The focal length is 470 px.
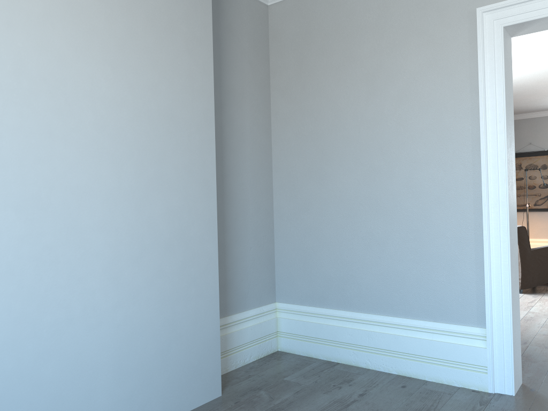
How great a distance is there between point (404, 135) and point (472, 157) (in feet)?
1.47

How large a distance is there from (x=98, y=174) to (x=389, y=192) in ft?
5.95

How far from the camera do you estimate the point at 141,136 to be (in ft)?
7.73

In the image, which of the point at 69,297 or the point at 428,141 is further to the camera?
the point at 428,141

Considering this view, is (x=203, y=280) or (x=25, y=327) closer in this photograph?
(x=25, y=327)

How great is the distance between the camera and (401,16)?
304cm

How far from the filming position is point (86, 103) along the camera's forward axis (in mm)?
2122

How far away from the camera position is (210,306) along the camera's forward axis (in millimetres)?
2707

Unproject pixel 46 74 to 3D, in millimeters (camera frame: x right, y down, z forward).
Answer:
(-949, -533, 1978)

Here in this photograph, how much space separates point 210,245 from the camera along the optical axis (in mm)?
2721

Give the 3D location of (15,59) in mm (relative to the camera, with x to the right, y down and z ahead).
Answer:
(-1025, -566, 1880)

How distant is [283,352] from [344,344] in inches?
20.6

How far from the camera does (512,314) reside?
2655mm

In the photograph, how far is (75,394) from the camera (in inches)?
80.5

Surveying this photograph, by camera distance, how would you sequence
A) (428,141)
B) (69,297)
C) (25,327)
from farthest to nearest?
(428,141)
(69,297)
(25,327)

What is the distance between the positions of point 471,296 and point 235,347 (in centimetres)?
154

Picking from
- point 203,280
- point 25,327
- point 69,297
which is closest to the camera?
point 25,327

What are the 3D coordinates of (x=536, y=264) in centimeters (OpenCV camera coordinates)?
(307, 72, 555)

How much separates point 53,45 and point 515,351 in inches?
111

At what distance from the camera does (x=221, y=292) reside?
10.4ft

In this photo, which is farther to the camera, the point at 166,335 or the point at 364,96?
the point at 364,96

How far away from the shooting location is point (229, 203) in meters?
3.27

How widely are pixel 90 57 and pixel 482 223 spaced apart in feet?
7.43
